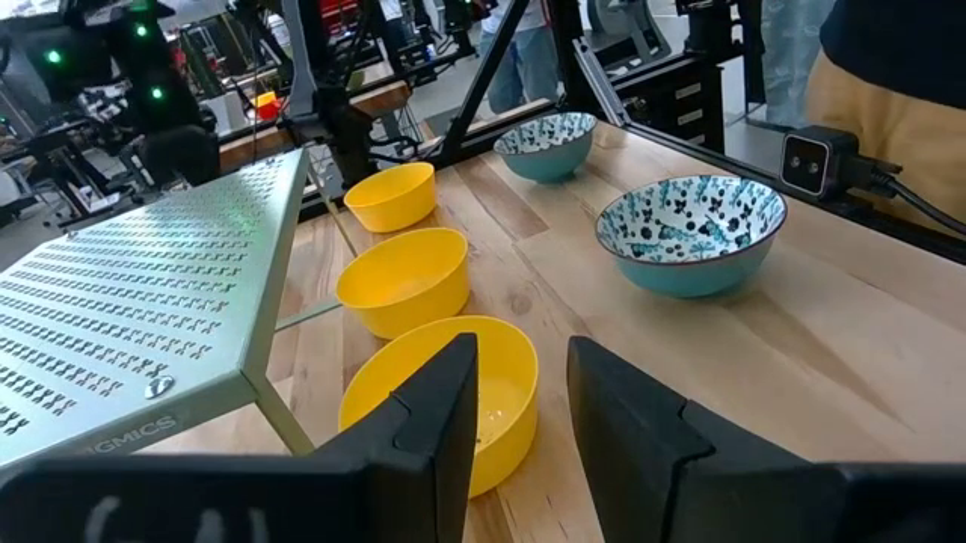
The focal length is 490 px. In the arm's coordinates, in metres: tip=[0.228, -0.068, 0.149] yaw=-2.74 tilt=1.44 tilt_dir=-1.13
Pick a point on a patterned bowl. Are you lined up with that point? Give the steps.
Patterned bowl: at (686, 231)
Going straight down, the gripper lands: below the image
Error right in the image ~ 0.123 m
Error up in the image ~ 0.279 m
Image right, in the arm's axes = (cos(yaw), sin(yaw)) = (cos(-2.74), sin(-2.74)) = (-0.920, -0.391)
Image up, in the arm's axes = (-sin(yaw), cos(yaw)) = (0.391, -0.920)
Move = error right * image right + error up * image up = 0.123 * (-0.920, -0.391) + 0.279 * (0.391, -0.920) = (-0.004, -0.305) m
Target = tip + move = (0.228, -0.068) + (-0.004, -0.305) = (0.224, -0.373) m
Distance to move = sqrt((-0.004)**2 + (-0.305)**2) = 0.305 m
Lined up (within 0.02 m)? 0.305 >= 0.02, so no
